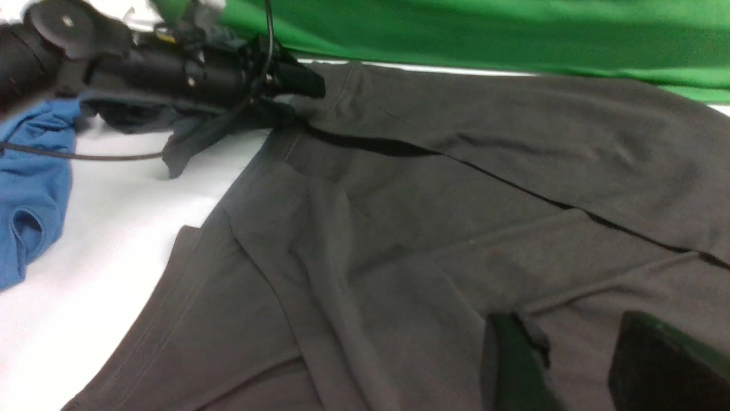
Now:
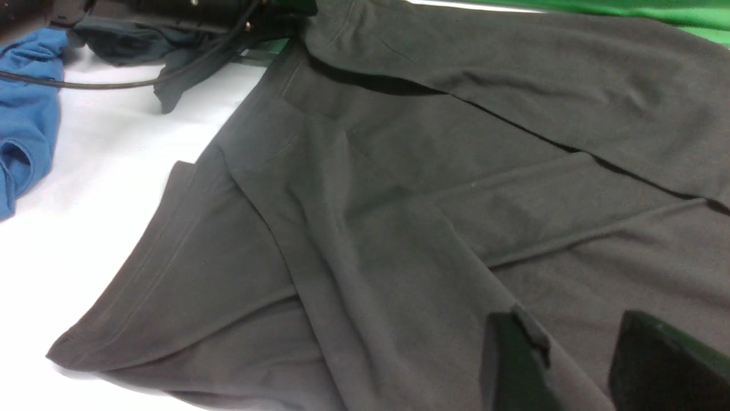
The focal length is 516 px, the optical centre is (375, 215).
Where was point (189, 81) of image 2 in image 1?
[196, 147]
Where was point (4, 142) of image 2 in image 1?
[17, 210]
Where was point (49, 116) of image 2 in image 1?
[61, 183]
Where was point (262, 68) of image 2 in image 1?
[265, 135]
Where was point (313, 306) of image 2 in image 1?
[317, 367]
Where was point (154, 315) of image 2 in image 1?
[159, 380]
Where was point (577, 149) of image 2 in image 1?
[571, 206]
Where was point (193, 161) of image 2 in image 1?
[198, 225]
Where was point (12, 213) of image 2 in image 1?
[22, 279]
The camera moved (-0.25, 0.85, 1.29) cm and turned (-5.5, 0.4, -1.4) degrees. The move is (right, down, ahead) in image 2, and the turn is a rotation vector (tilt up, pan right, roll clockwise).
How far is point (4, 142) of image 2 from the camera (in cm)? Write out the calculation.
Same point in image 1: (17, 210)
Lens distortion: small
With the camera's turn undone = (17, 210) rotated by (5.5, -0.4, 1.4) degrees = (10, 151)
Disparity in y = 151 - 142 = 9 px, too small to triangulate
Depth by eye ~ 54.9 cm
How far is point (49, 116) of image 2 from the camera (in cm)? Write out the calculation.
Same point in image 1: (61, 183)
Lens distortion: small
With the camera's turn undone = (61, 183) rotated by (5.5, -0.4, 1.4) degrees = (54, 125)
Disparity in y = 125 - 116 = 9 px, too small to triangulate
Depth by eye ~ 59.7 cm
